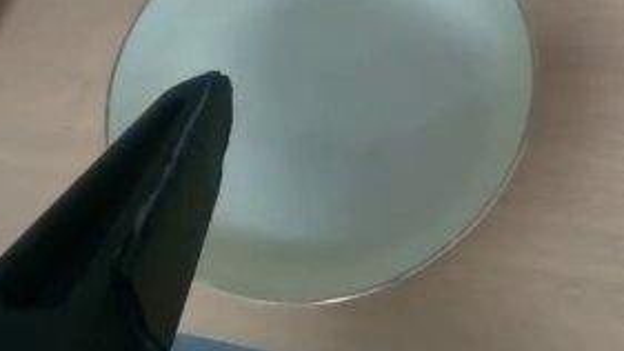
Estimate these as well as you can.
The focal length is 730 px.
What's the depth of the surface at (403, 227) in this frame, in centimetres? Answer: 21.8 centimetres.
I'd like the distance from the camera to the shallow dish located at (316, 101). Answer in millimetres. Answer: 241 millimetres.
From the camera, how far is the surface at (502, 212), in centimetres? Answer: 21.4 centimetres.
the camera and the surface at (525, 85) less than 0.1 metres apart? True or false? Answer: False.
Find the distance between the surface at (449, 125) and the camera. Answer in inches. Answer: 8.9 inches.
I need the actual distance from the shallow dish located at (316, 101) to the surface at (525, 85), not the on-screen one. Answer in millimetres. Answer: 68 millimetres.
